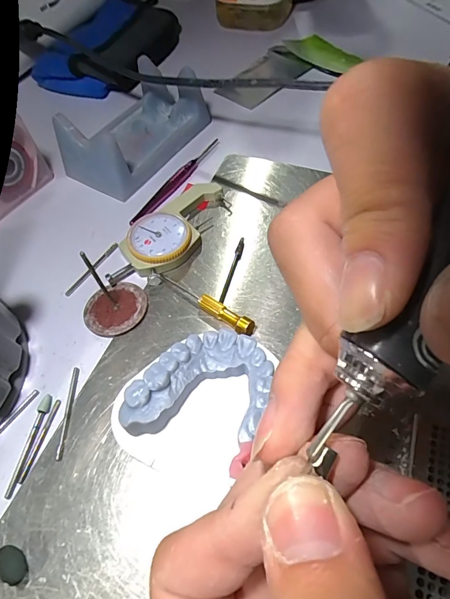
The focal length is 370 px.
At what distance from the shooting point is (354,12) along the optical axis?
39.1 centimetres

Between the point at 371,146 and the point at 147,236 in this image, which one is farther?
the point at 147,236

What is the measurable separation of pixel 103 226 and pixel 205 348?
0.421 ft

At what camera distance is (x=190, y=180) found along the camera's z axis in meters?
0.263

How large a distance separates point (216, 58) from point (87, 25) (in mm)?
135

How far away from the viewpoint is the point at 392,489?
0.273ft

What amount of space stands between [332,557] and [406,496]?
0.022 metres

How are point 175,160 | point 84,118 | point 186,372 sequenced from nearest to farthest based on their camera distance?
point 186,372 < point 175,160 < point 84,118

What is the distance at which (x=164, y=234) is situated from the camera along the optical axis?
221 mm

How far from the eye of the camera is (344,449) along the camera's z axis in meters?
0.085

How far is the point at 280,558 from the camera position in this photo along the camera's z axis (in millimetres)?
74

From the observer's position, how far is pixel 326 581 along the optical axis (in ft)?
0.221

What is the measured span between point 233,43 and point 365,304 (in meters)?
0.426

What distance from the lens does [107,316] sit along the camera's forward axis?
0.204 meters

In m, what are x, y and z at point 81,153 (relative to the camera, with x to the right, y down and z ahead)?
(-0.097, -0.098, 0.250)

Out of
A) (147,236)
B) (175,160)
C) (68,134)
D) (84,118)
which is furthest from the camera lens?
(84,118)

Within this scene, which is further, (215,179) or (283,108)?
(283,108)

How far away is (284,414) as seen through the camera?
9.1 cm

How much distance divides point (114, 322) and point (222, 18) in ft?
1.243

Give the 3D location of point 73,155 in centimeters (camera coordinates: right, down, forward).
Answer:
(-10.4, -9.9, 25.6)

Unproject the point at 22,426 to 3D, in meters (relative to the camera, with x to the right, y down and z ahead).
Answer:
(-0.096, 0.060, 0.175)

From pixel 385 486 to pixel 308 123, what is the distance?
27.6 centimetres

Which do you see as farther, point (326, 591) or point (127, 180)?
point (127, 180)
